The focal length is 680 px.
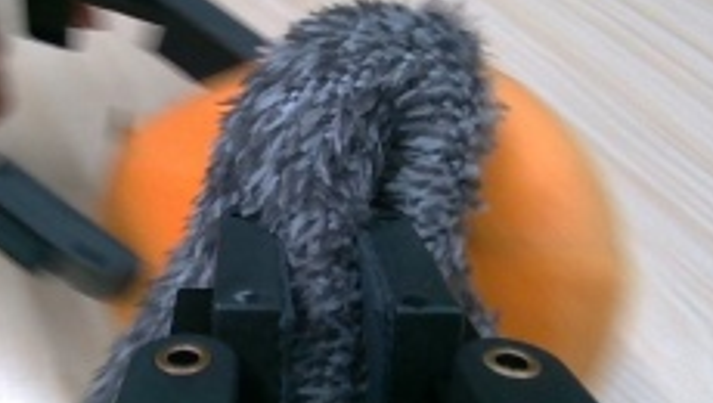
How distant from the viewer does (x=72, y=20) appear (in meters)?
0.19

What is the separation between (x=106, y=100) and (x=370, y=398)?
24.6 cm

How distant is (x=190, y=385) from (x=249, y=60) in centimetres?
10.8

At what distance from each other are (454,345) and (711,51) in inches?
11.80

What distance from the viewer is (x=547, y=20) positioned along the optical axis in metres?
0.34

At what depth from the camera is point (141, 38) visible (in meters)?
0.32

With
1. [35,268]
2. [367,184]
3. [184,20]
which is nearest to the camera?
[367,184]

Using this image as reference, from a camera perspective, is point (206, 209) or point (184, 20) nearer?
point (206, 209)

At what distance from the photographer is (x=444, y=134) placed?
0.369 ft

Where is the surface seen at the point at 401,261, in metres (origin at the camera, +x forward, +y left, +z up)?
(0.084, -0.005, -0.007)

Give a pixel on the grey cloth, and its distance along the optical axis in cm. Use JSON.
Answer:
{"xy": [361, 141], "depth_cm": 9.9}

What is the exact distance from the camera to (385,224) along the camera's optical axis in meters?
0.10

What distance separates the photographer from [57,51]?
309mm

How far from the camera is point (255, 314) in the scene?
0.07 meters

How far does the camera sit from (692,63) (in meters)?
0.32

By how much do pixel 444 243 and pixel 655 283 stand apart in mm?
168

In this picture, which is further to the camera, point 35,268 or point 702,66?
point 702,66

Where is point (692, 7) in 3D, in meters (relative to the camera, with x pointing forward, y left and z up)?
(0.345, -0.155, 0.091)

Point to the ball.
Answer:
[531,215]
